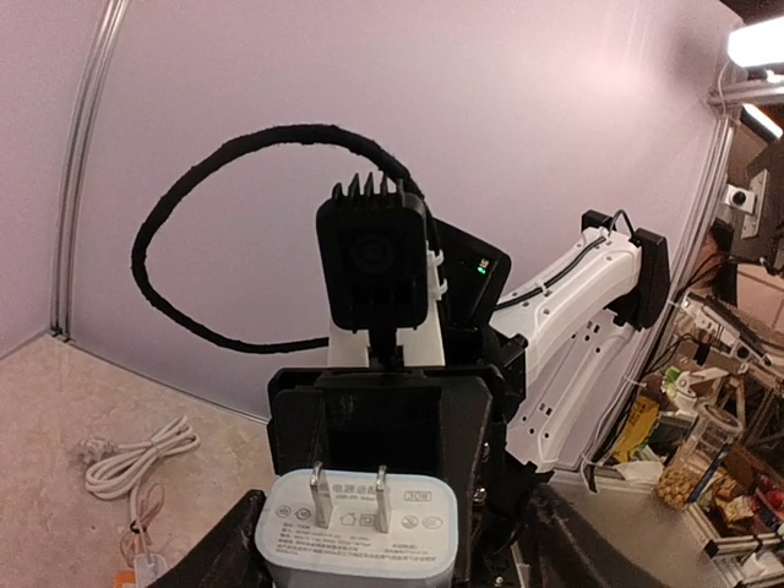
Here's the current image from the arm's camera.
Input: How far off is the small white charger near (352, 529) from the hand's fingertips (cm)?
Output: 1.9 centimeters
